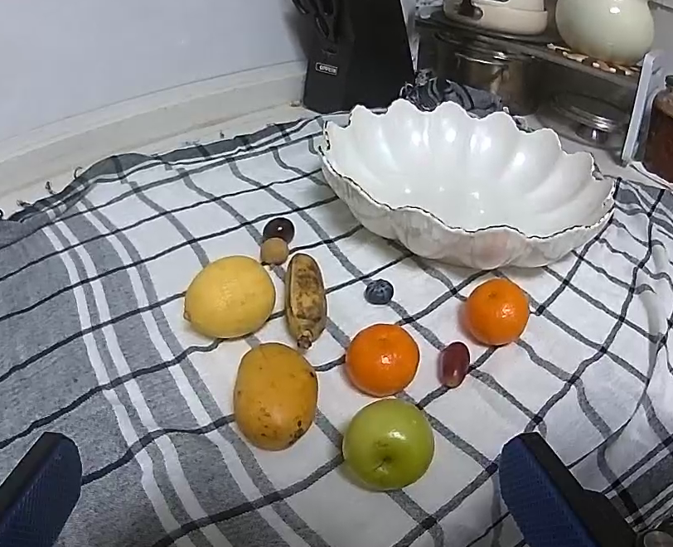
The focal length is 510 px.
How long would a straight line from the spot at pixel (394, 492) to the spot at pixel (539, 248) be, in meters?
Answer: 0.214 meters.
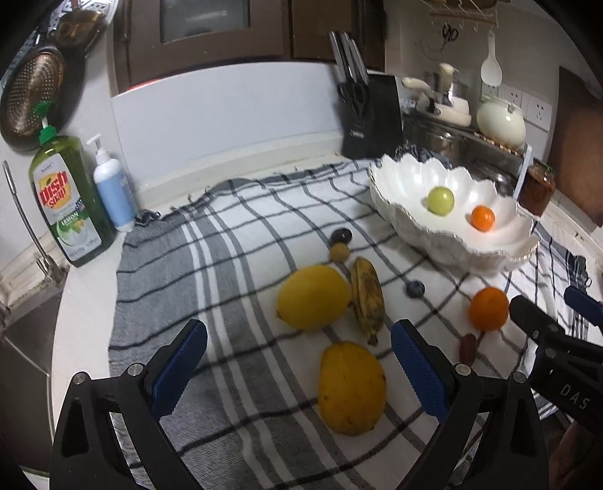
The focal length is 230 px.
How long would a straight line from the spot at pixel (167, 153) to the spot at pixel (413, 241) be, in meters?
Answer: 0.450 meters.
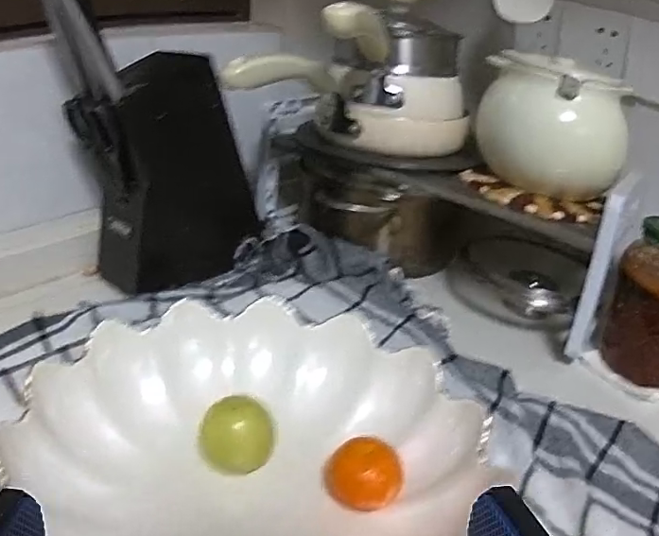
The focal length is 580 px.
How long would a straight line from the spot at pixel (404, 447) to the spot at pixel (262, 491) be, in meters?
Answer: 0.097 meters.
